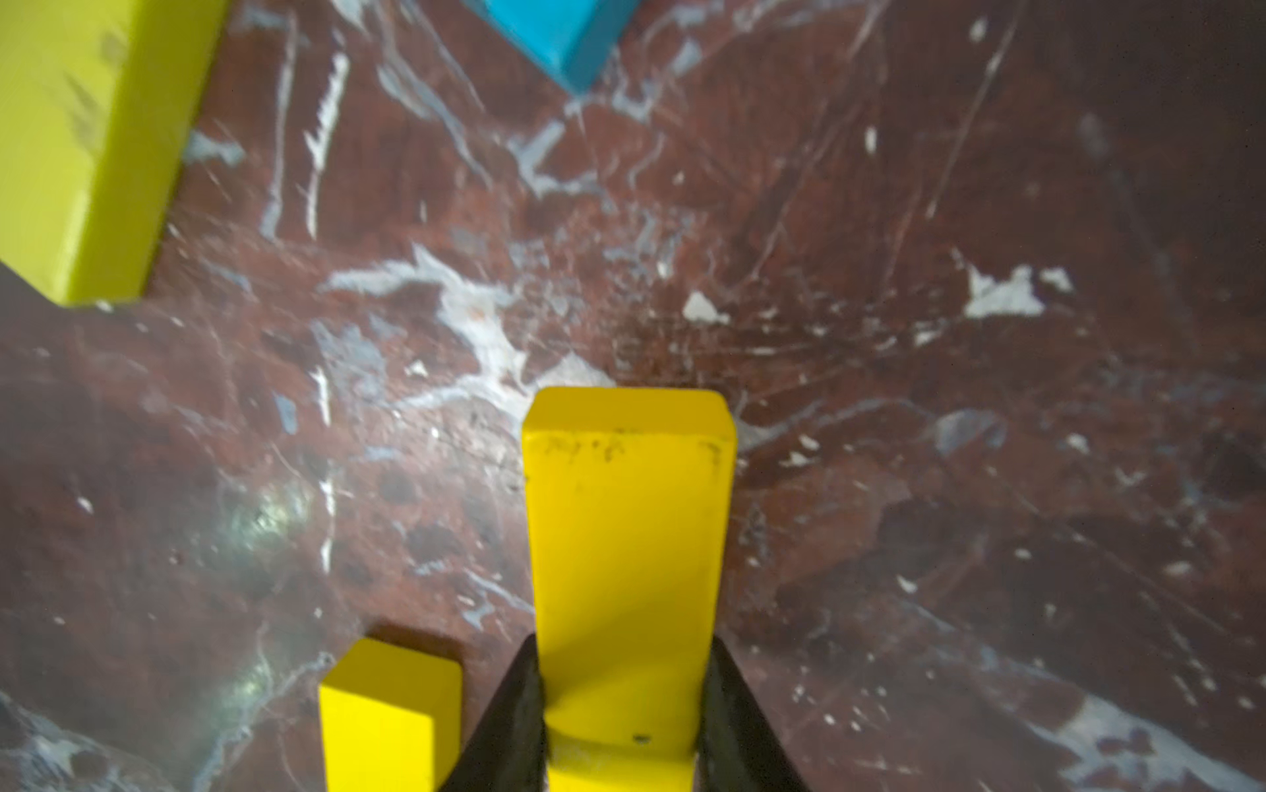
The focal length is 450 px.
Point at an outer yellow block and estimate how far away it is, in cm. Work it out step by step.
Location: (389, 691)
Edges: (320, 715), (459, 715)
Size in pixels = 459 - 320 = 139 px
Real size ≈ 3.3 cm
Distance from the camera = focal length * real size / size in pixels = 450 * 3.3 / 139 = 10.7 cm
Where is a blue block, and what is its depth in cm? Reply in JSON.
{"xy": [564, 34], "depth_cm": 6.3}
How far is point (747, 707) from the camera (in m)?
0.066
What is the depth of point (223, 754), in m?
0.145
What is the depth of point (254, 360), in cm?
10.3
